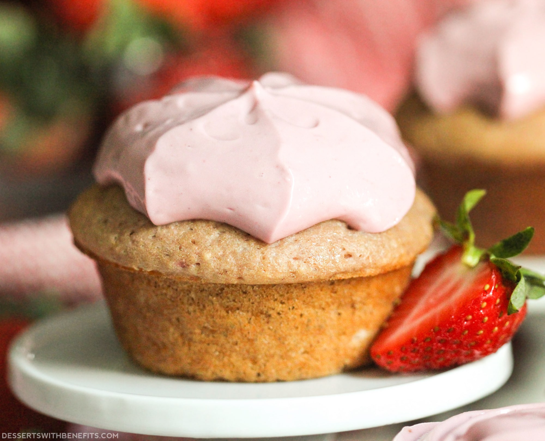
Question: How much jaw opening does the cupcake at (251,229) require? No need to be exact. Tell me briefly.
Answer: Something like 3 inches.

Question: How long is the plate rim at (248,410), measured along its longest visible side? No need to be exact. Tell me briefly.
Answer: About 4 inches, I think.

